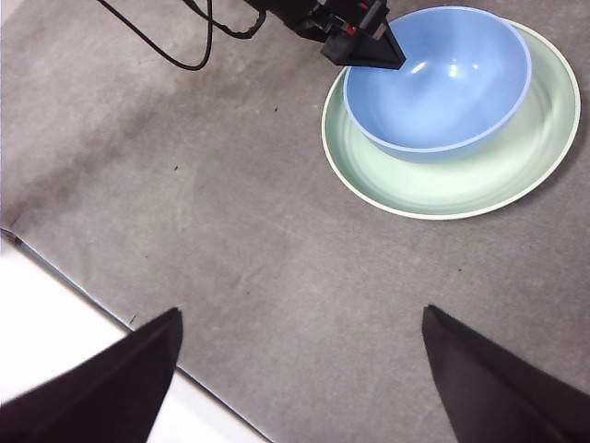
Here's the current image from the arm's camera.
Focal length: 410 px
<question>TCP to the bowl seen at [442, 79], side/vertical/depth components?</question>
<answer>0.127m right / 0.054m up / 0.298m forward</answer>
